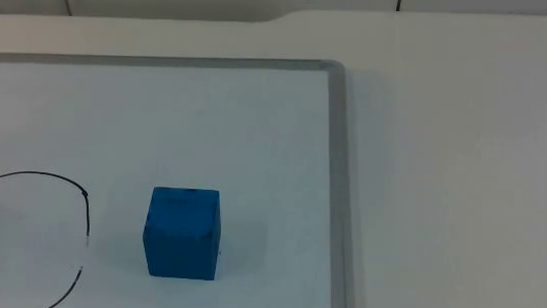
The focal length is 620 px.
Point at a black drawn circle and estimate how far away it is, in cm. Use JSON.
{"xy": [39, 172], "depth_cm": 55.6}
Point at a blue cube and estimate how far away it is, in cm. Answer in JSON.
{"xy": [181, 236], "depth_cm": 43.5}
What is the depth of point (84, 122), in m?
0.598
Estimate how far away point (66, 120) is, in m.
0.602
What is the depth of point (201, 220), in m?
0.443
